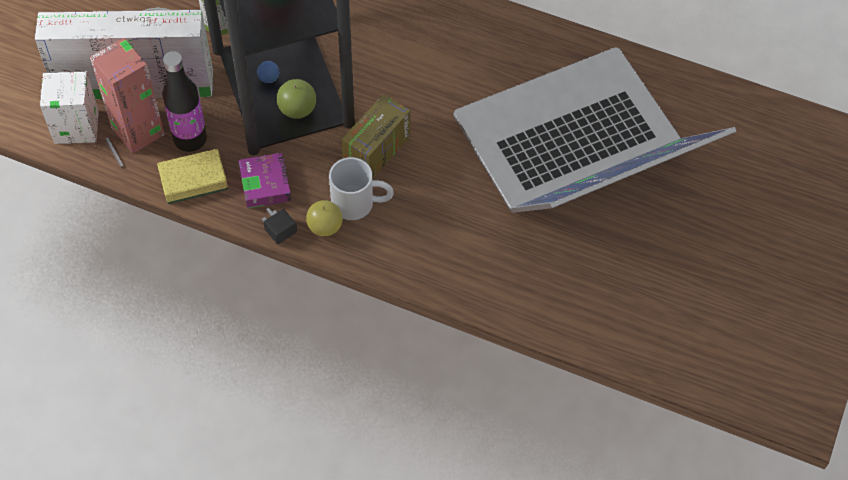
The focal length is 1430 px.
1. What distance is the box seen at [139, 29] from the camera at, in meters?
2.45 m or so.
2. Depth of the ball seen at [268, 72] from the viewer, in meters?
That's 2.57 m.
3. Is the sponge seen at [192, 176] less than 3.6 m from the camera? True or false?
true
